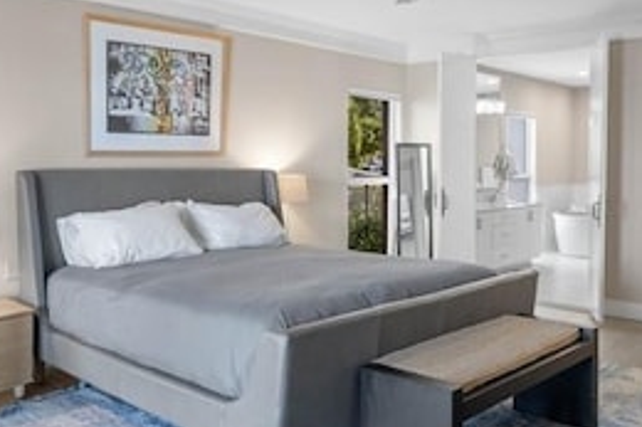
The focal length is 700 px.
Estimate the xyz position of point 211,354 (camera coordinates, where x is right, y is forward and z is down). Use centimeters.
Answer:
(-46, 291, 57)

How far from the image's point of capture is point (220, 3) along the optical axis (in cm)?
516

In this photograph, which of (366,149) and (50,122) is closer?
(50,122)

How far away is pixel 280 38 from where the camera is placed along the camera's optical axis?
5.84 metres

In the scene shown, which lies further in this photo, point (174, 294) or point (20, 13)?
point (20, 13)

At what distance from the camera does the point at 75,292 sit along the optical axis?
3722 millimetres

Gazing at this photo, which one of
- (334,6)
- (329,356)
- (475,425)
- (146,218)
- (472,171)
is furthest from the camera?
(472,171)

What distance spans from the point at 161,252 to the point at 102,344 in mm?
824

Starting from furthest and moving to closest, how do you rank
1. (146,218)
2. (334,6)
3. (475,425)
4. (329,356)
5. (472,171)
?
(472,171)
(334,6)
(146,218)
(475,425)
(329,356)

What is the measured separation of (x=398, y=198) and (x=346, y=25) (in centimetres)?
198

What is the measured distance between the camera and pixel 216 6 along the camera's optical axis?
5164 millimetres

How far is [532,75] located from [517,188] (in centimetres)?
151

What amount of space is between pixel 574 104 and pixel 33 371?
9.01 m

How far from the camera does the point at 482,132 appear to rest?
871 centimetres

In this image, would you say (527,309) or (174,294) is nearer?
(174,294)

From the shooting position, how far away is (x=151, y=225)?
14.0 ft

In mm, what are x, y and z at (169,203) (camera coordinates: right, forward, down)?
(-1040, 4694, -79)

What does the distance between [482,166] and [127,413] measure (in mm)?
6094

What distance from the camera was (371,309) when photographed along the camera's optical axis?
3038 mm

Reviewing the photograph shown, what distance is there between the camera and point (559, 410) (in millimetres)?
3627

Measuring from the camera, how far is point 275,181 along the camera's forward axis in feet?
18.6

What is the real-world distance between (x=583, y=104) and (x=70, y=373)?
9.18 m

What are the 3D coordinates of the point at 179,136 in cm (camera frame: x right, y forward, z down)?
(-106, 508, -58)
